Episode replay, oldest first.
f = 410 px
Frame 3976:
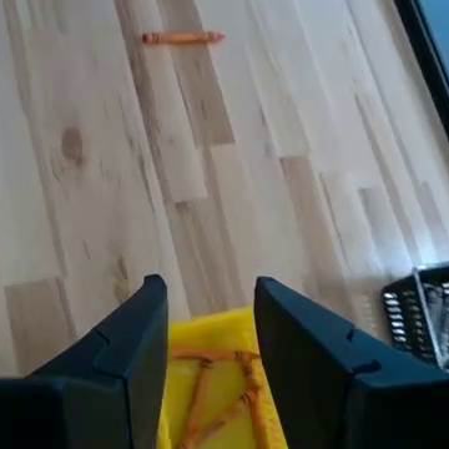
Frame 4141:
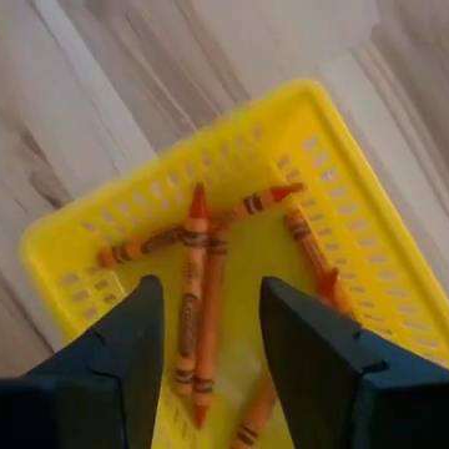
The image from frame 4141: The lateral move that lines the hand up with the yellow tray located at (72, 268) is 2 inches left.
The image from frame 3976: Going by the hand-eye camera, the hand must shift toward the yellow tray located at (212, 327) down.
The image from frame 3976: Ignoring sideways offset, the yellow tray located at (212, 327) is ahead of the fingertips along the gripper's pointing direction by 6 inches.
